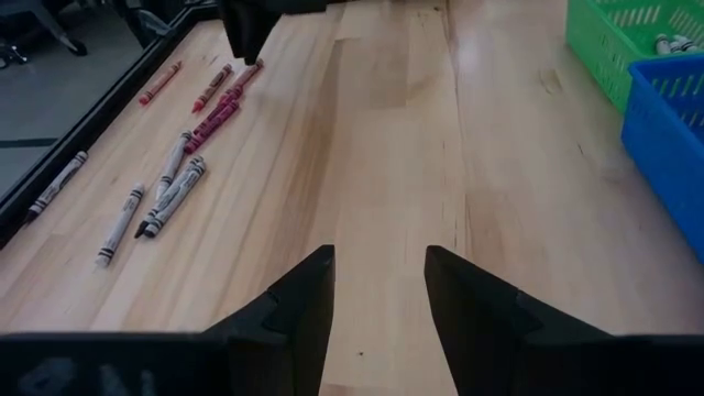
After spinning the image half a turn, is the maroon crayon at pixel (211, 127) on the right-hand side?
yes
Suppose two copies of the magenta crayon at pixel (226, 72) slid sideways at the same speed in opposite directions. Which way, right or left, is the one that exits the photo last going?
right
